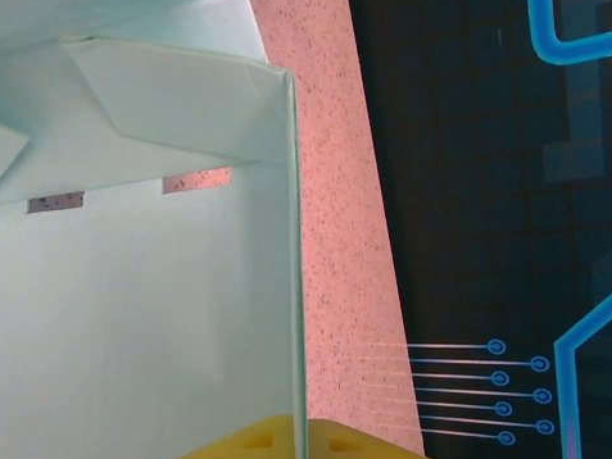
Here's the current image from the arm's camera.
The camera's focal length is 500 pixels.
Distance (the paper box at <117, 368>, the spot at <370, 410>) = 33.0 centimeters
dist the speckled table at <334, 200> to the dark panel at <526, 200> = 19.0 centimeters
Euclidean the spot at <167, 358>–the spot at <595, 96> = 41.7 centimeters
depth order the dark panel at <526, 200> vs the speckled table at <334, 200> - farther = The dark panel
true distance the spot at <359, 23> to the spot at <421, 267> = 24.5 centimeters
